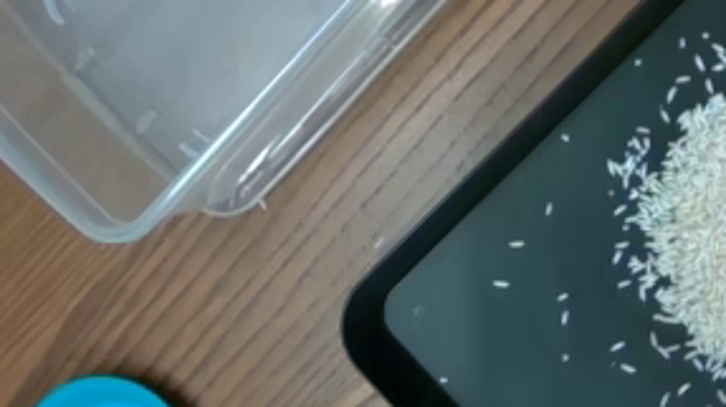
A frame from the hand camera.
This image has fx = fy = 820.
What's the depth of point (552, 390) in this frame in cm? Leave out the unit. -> 36.6
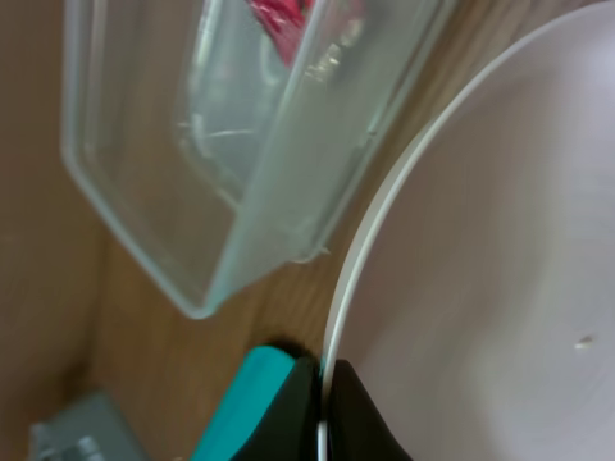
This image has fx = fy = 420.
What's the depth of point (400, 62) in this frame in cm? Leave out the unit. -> 23.9
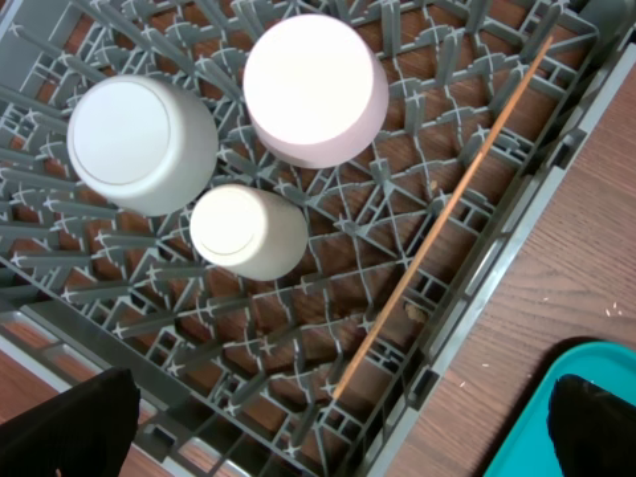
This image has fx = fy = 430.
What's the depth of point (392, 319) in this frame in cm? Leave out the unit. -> 38.7
